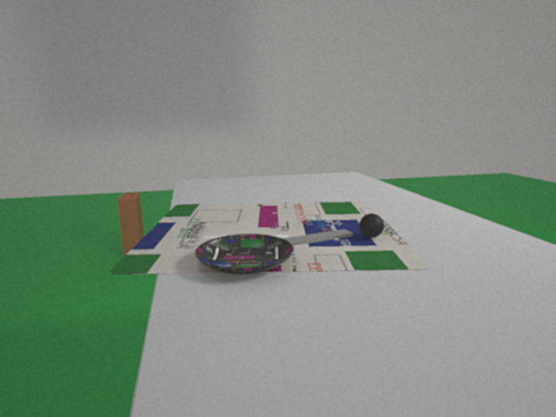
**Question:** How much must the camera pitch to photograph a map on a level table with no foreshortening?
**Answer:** ~76 deg

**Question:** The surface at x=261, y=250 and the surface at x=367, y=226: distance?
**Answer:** ~18 cm

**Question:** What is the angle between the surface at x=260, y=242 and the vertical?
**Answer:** ~54 deg

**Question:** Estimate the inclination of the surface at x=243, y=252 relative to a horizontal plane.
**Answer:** ~0 deg

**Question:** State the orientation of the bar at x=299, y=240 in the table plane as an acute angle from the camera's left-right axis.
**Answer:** ~24 deg

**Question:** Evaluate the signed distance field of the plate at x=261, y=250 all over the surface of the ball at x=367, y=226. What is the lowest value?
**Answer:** ~14 cm

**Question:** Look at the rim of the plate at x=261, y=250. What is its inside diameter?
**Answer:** ~13 cm

